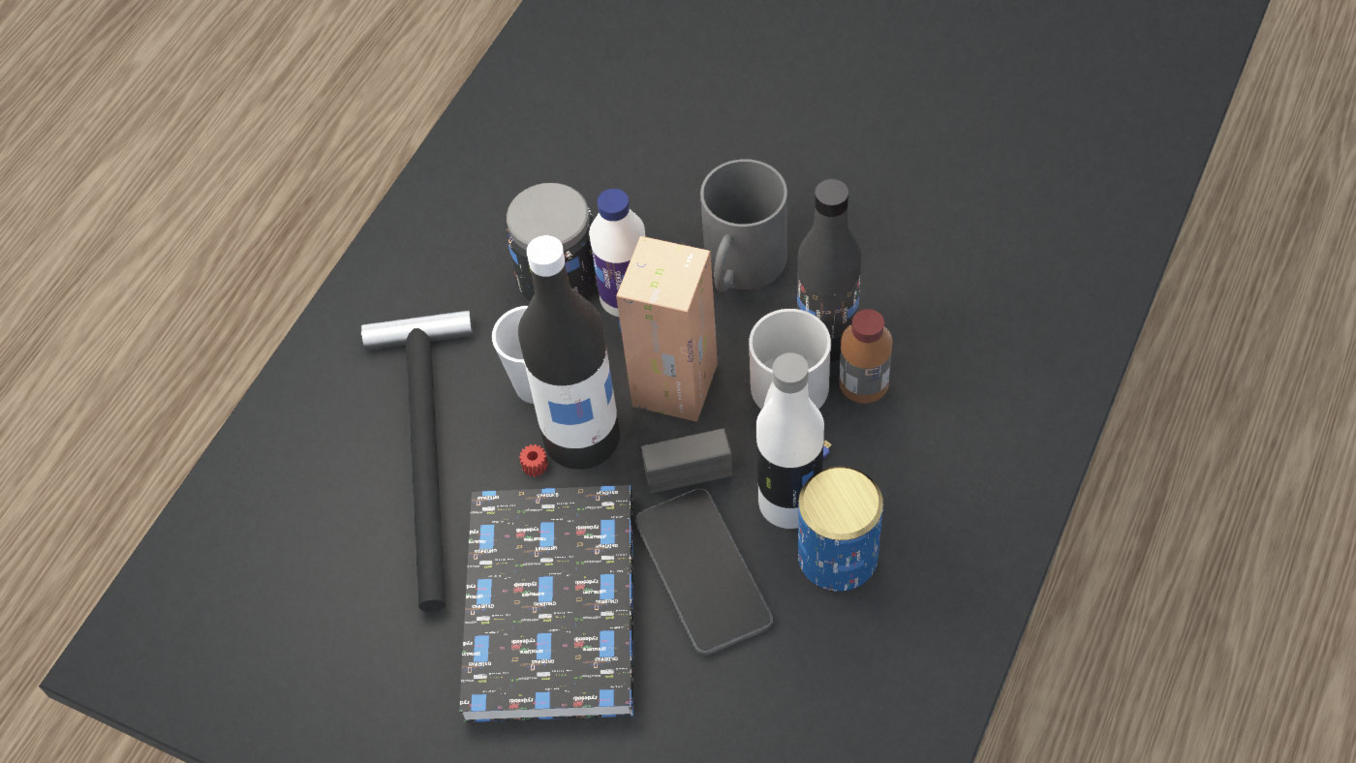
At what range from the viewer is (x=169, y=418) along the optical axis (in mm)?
2420

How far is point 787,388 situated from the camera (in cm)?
141.5

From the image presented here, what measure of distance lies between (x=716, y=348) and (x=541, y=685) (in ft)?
1.264

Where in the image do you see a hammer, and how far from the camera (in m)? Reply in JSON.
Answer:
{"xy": [422, 435], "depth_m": 1.641}

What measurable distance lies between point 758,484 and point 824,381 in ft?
0.440

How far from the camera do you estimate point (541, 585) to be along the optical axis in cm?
154.6

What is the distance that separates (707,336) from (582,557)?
24.3cm

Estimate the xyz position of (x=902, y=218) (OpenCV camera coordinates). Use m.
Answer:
(0.238, -0.173, 1.786)

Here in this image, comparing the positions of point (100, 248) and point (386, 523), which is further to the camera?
point (100, 248)

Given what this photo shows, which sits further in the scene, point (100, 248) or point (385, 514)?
point (100, 248)

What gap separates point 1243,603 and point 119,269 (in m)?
1.694

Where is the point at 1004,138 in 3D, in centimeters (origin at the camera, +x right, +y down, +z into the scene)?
(35.6, -26.4, 183.8)

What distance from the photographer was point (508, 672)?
4.925 ft

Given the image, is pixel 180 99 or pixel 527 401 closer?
pixel 527 401

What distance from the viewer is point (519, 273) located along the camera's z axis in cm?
171.5

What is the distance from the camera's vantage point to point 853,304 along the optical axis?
1.629 meters

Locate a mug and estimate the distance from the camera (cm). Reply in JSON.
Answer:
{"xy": [743, 203], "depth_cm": 176.0}

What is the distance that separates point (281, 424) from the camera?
168.7 centimetres

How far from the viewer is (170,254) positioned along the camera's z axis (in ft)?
8.480
